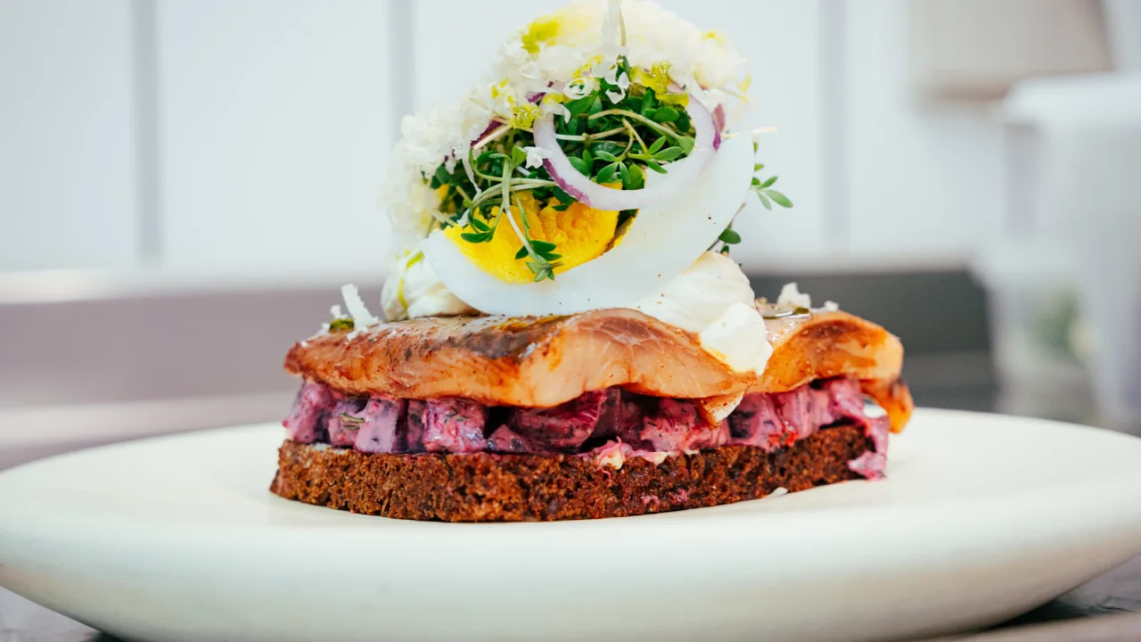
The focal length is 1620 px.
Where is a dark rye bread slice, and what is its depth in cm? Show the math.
Location: (557, 480)
Opposite edges: (269, 489), (858, 475)
Apparent size = sqrt((858 - 269)^2 + (489 - 475)^2) = 589 px
Physical size ≈ 11.0 cm
Distance = focal length * physical size / apparent size = 1620 * 11.0 / 589 = 30.3 cm
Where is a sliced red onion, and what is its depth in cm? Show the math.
Location: (631, 196)
Opposite edges: (551, 176), (716, 153)
Apparent size = sqrt((716 - 551)^2 + (176 - 153)^2) = 167 px
Physical size ≈ 3.1 cm
Distance = focal length * physical size / apparent size = 1620 * 3.1 / 167 = 30.1 cm
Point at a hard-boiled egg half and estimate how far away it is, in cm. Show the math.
Location: (590, 243)
Opposite edges: (448, 289), (742, 200)
Apparent size = sqrt((742 - 448)^2 + (289 - 200)^2) = 307 px
Physical size ≈ 5.8 cm
Distance = focal length * physical size / apparent size = 1620 * 5.8 / 307 = 30.6 cm
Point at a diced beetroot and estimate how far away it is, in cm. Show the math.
Location: (561, 423)
Opposite edges: (514, 431), (602, 410)
Apparent size = sqrt((602 - 514)^2 + (431 - 410)^2) = 90 px
Physical size ≈ 1.6 cm
Distance = focal length * physical size / apparent size = 1620 * 1.6 / 90 = 28.8 cm
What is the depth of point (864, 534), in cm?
23.1
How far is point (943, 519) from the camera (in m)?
0.236
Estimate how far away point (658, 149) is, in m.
0.303
